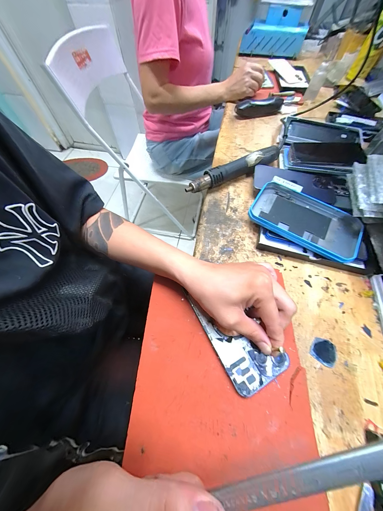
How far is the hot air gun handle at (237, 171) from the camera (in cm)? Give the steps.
Edge pixels: (184, 188), (280, 149)
Physical size across the line of sight ≈ 21.7 cm
Size in pixels = √((280 − 184)² + (188 − 149)²) = 104 px
Focal length ≈ 180 px
Distance from the camera = focal length × physical size / size in pixels = 180 × 21.7 / 104 = 37.6 cm
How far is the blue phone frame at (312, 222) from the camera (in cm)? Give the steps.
Edge pixels: (256, 196), (360, 247)
Physical size across the line of sight ≈ 20.1 cm
Size in pixels = √((360 − 256)² + (247 − 196)²) = 116 px
Distance from the camera = focal length × physical size / size in pixels = 180 × 20.1 / 116 = 31.2 cm
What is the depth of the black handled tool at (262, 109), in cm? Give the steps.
Edge pixels: (234, 110), (284, 104)
Physical size across the line of sight ≈ 14.5 cm
Size in pixels = √((284 − 234)² + (110 − 104)²) = 50 px
Distance from the camera = focal length × physical size / size in pixels = 180 × 14.5 / 50 = 52.2 cm
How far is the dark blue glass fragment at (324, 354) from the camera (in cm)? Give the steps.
Edge pixels: (325, 339), (325, 366)
Physical size across the line of sight ≈ 3.6 cm
Size in pixels = 366 − 339 = 27 px
Distance from the camera = focal length × physical size / size in pixels = 180 × 3.6 / 27 = 24.0 cm
